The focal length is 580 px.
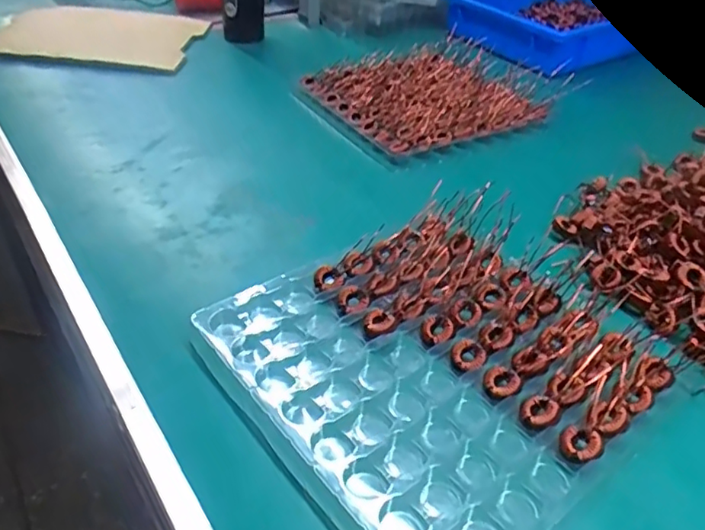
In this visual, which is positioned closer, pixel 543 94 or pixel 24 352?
pixel 543 94

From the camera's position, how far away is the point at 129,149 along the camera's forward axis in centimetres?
72.6

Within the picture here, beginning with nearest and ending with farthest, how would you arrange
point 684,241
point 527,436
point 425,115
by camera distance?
1. point 527,436
2. point 684,241
3. point 425,115

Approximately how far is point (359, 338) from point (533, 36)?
2.555ft

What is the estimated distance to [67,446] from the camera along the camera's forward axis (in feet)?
4.293

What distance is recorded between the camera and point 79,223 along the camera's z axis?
594 millimetres

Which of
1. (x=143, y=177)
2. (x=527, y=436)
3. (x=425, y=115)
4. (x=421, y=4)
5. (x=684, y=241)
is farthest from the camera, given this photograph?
(x=421, y=4)

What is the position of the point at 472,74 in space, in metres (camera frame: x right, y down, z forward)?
(0.192, -0.307, 0.935)

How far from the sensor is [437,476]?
0.381 metres

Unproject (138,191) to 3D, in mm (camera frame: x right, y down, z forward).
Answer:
(-241, -82, 654)

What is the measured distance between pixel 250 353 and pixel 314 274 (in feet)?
0.313

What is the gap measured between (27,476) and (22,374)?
0.747 feet

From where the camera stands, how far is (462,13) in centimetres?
114.7

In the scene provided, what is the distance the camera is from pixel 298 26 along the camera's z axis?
1207 mm

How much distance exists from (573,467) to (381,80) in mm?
679

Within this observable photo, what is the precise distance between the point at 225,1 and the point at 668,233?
87.6 cm

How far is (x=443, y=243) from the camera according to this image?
560 millimetres

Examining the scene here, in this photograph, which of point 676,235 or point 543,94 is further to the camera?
point 543,94

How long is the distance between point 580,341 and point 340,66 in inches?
24.82

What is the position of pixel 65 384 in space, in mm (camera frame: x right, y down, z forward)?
(-648, 271, 1313)

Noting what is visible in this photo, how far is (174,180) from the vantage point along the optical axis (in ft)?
2.185

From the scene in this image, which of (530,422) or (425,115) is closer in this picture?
(530,422)

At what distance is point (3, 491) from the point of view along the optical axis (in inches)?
49.72
